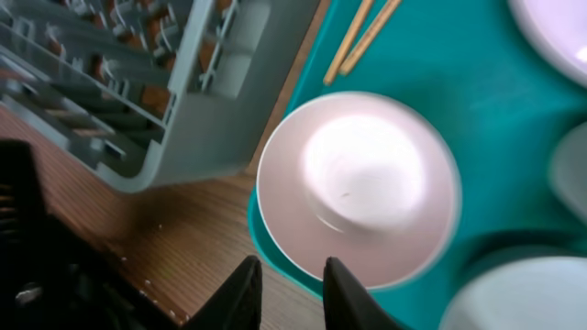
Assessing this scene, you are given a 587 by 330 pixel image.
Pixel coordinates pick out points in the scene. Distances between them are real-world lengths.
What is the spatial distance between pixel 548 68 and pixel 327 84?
13.1 centimetres

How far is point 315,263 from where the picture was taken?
0.642 feet

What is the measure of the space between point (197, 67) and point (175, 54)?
0.392ft

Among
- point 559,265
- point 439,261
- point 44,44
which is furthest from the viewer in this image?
point 44,44

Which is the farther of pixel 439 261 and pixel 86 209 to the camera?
pixel 86 209

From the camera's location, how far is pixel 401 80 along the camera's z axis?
0.662ft

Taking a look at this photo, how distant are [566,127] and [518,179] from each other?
0.04 metres

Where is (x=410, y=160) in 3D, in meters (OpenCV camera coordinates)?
(0.080, -0.002, 0.199)

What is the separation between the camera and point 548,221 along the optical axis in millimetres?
182

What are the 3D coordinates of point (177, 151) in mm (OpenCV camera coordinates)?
(-65, -7, 169)

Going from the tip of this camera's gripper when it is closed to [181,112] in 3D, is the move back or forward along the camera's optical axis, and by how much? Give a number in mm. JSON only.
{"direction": "forward", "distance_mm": 61}

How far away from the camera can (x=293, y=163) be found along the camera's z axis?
21.6cm

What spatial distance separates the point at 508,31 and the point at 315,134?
0.13 meters

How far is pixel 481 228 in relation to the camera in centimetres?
19.6

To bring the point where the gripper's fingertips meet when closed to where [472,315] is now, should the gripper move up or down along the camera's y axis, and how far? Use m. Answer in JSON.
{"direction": "down", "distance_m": 0.065}

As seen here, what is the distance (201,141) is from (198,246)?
0.476 feet

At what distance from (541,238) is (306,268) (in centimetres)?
14.8

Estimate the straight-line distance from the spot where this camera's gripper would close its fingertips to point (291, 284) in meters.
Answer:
0.17

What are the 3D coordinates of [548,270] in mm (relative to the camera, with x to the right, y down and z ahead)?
(156, 65, 179)

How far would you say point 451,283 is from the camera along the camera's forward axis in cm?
20.7

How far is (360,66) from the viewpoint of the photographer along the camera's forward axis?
21.0 cm

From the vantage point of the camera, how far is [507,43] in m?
0.18

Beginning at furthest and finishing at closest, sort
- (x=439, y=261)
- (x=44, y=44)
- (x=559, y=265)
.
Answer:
(x=44, y=44) > (x=439, y=261) > (x=559, y=265)

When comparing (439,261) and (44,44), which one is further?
(44,44)

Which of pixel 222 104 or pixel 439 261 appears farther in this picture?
pixel 439 261

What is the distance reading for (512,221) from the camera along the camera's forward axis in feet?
0.62

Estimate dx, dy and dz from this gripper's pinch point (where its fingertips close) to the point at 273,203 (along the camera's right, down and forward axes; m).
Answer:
(-0.012, -0.008, 0.109)
